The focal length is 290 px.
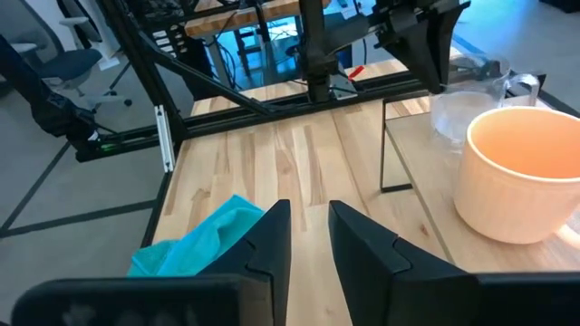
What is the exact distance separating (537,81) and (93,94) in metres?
3.712

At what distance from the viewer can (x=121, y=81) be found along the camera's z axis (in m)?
3.442

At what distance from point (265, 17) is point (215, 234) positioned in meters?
1.364

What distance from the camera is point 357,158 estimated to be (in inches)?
22.76

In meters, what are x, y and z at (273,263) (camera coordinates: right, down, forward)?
(-0.003, 0.022, 0.063)

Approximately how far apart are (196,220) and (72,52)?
10.120 ft

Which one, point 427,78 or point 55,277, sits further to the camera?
point 55,277

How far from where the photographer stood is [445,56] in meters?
0.280

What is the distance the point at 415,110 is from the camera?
650 millimetres

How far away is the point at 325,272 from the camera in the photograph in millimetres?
421

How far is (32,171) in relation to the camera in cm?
238.5

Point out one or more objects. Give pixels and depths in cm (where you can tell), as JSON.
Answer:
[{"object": "cloth", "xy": [204, 240], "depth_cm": 45.2}, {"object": "orange mug", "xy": [517, 172]}]

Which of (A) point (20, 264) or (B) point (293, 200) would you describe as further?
(A) point (20, 264)

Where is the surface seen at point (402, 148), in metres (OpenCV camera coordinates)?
(0.141, -0.016, 0.366)

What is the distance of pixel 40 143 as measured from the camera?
2713 mm

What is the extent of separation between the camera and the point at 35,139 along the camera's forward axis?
2.789 metres

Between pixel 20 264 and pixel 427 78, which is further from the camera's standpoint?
pixel 20 264

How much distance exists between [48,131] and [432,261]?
84.0cm
